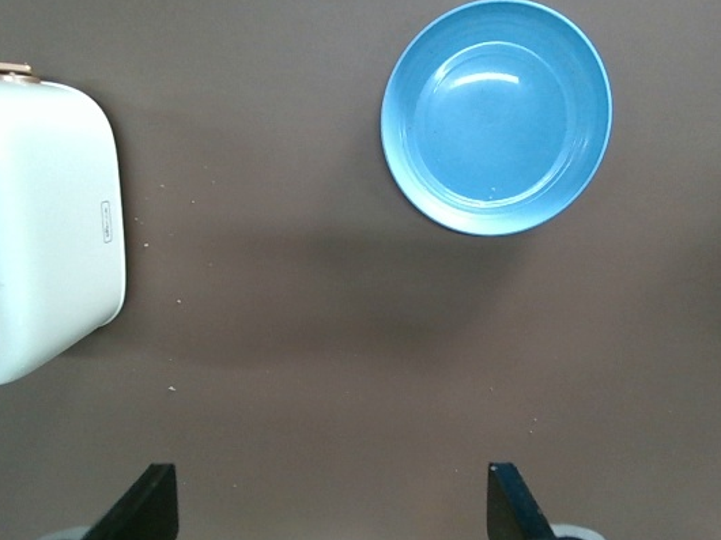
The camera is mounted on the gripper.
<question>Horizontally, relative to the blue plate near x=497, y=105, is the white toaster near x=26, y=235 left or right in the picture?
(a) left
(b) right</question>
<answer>a</answer>
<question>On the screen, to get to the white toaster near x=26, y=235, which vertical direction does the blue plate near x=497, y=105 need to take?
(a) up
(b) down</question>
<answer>b</answer>
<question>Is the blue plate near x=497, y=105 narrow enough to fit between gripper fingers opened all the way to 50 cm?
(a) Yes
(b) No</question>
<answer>a</answer>
